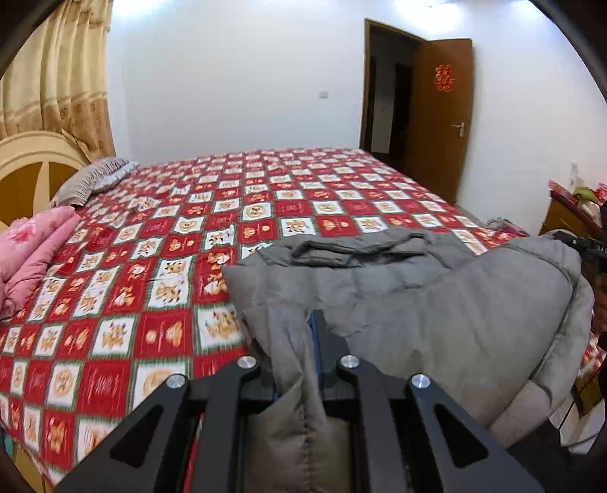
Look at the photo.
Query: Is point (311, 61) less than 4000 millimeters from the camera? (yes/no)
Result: Yes
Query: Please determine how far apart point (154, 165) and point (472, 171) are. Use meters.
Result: They're about 2.825 meters apart.
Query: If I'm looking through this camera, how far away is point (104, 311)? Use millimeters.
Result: 311 millimeters or so.
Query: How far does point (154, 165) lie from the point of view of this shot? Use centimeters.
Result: It's 125.8 centimeters away.
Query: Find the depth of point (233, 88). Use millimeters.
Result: Around 1731 millimeters.
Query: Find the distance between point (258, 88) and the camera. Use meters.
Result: Its depth is about 1.786 meters.
